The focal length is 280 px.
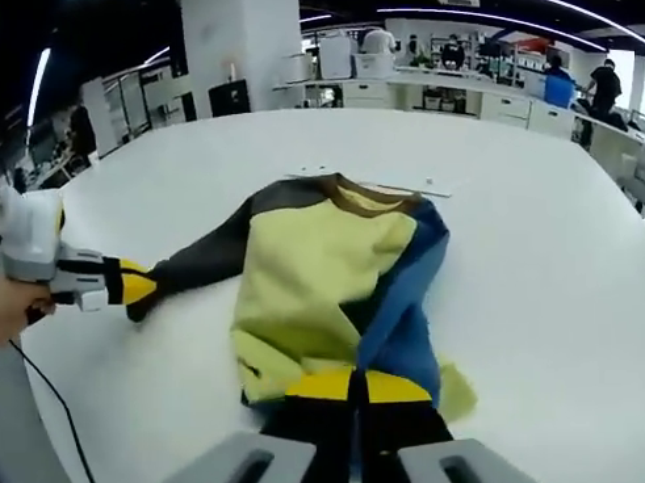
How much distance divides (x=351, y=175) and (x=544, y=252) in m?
0.337

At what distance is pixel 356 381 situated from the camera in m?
0.104

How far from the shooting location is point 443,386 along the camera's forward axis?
0.173m

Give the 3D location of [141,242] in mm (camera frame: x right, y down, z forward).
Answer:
(-308, 1, 397)

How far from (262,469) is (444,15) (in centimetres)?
741.7

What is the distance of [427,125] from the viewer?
2.350ft

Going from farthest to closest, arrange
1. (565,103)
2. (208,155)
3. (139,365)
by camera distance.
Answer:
(565,103) > (208,155) > (139,365)

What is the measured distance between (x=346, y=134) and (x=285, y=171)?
0.251 m

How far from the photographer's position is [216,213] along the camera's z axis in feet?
1.418

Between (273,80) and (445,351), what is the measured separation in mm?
2982

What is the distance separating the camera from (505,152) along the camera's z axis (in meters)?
0.526

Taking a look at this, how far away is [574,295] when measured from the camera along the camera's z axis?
0.205 meters

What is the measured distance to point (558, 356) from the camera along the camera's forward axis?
16.3 centimetres

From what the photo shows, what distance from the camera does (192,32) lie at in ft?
7.137

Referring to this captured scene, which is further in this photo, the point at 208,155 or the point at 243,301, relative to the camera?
the point at 208,155

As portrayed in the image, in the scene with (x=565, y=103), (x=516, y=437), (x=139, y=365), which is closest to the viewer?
(x=516, y=437)

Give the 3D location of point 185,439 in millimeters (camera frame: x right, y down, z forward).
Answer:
(-113, 154, 159)

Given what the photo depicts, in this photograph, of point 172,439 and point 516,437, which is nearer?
point 516,437

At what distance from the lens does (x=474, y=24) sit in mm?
4136

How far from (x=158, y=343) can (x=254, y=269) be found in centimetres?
13.5

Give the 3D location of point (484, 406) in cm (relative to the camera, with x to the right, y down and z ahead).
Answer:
(11.7, 12.5, 15.4)

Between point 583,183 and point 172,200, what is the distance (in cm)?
88.5

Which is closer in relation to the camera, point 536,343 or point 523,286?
point 536,343
